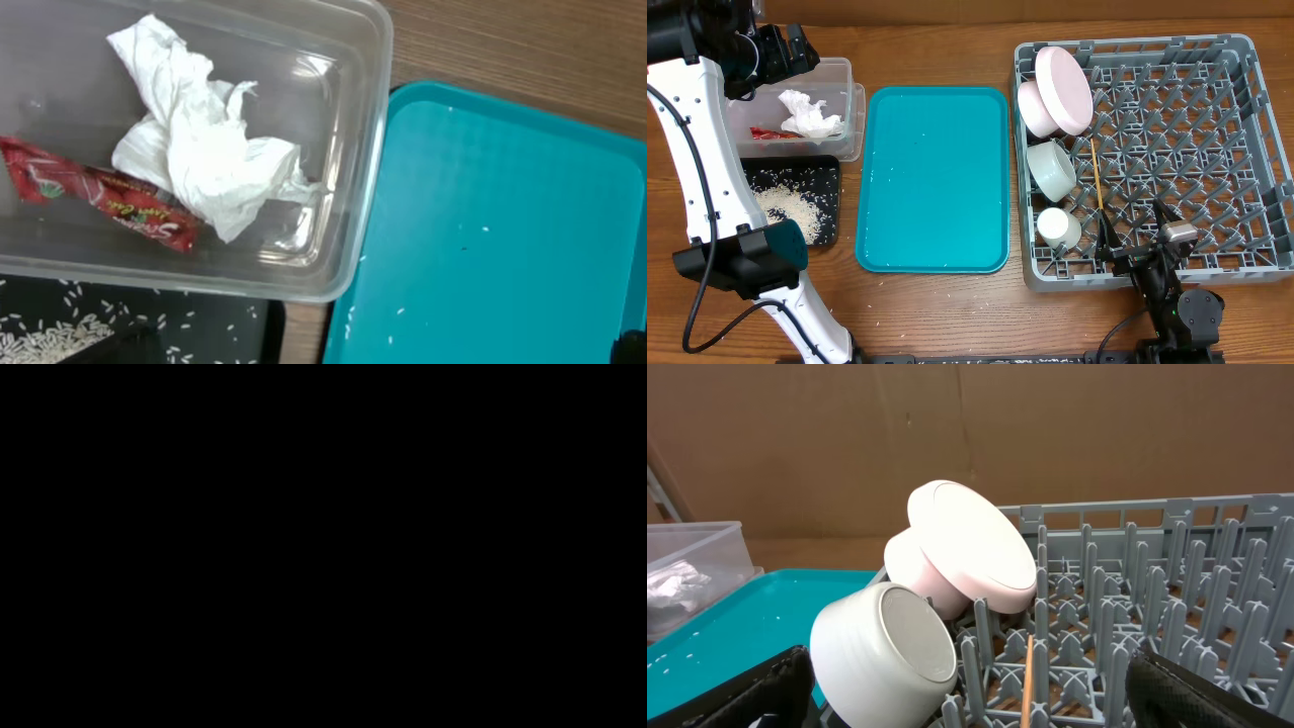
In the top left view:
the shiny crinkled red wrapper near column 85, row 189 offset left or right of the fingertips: left: 7.6 in
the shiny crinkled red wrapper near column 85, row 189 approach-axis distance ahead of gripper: 7.6 in
